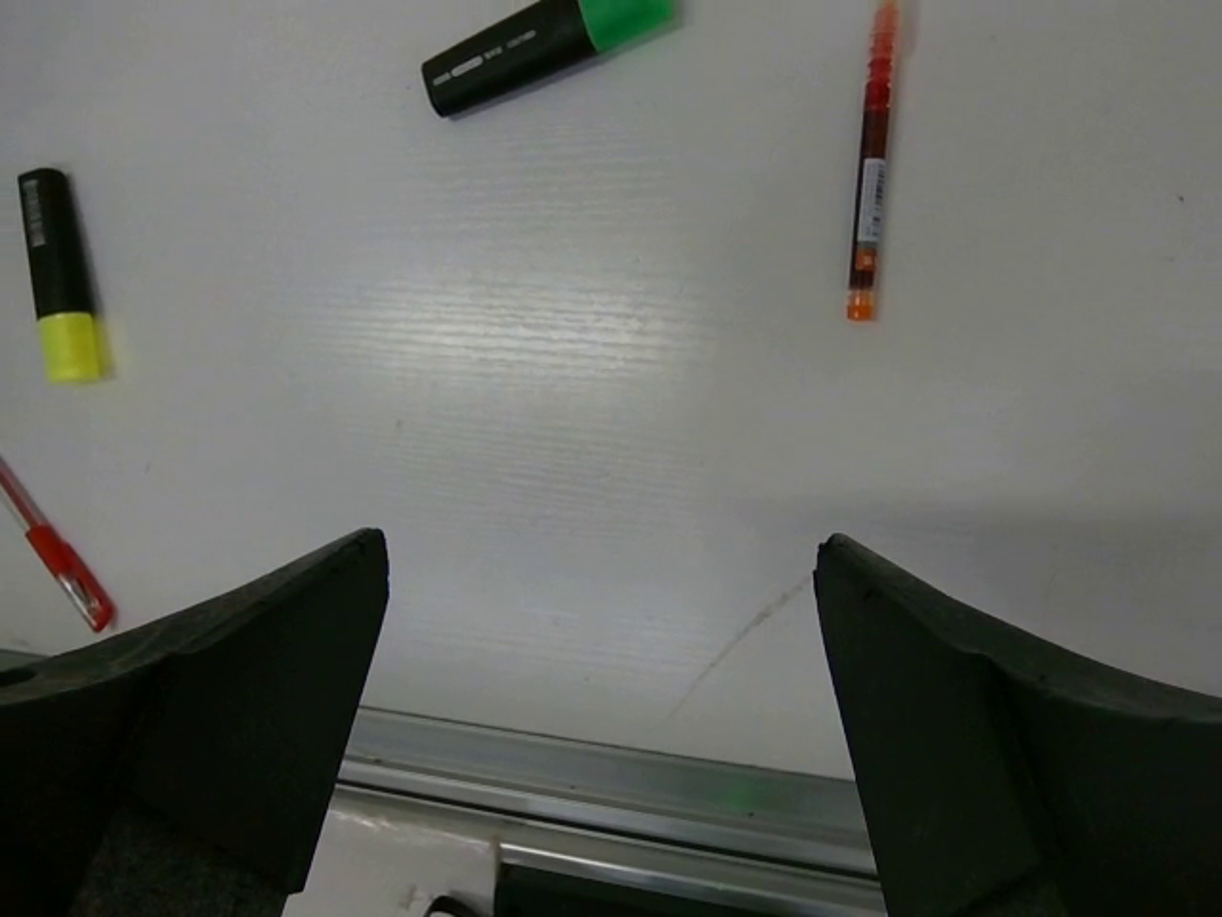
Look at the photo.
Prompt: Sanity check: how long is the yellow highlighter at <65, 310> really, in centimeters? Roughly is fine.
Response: Looks like 11 centimeters.

